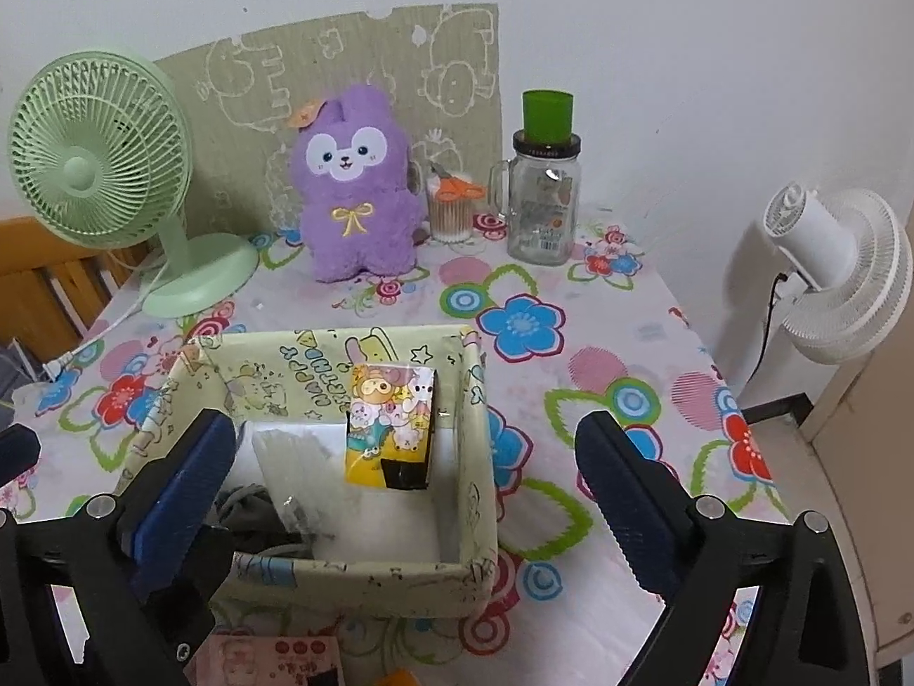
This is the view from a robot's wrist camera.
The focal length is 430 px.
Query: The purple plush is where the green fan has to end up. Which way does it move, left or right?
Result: right
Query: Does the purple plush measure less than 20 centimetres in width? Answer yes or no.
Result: Yes.
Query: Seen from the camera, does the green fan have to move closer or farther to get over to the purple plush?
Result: farther
